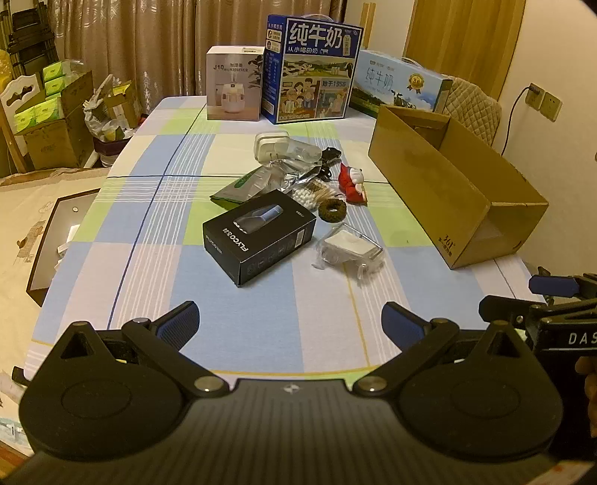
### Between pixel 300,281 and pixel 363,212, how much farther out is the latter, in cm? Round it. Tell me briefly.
Around 12 centimeters deeper.

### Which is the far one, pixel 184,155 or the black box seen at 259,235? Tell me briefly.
Pixel 184,155 is further.

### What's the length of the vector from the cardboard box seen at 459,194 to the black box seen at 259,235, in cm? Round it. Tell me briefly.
The distance is about 28 centimeters.

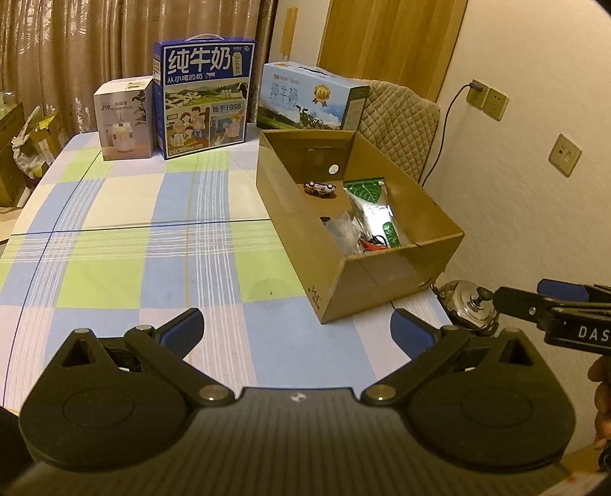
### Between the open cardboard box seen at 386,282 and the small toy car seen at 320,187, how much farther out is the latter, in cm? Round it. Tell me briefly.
Around 22 centimeters deeper.

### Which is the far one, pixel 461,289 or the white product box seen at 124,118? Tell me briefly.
Pixel 461,289 is further.

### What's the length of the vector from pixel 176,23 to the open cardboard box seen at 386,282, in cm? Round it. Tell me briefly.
The distance is about 160 centimeters.

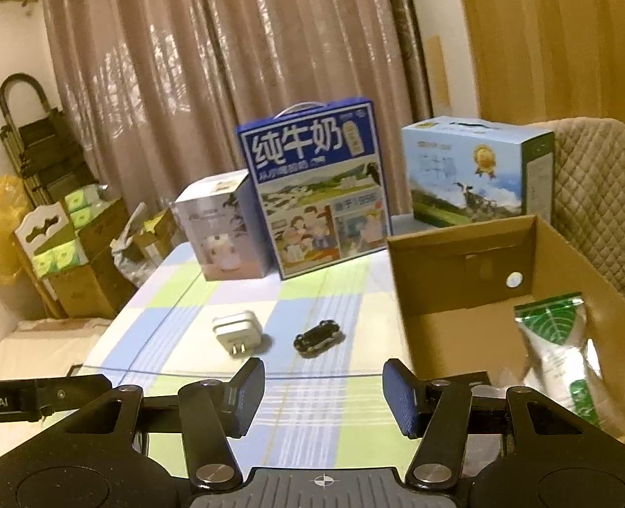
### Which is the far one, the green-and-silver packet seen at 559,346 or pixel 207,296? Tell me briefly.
Pixel 207,296 is further.

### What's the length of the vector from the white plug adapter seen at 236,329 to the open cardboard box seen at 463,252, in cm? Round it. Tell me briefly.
The distance is about 32 centimeters.

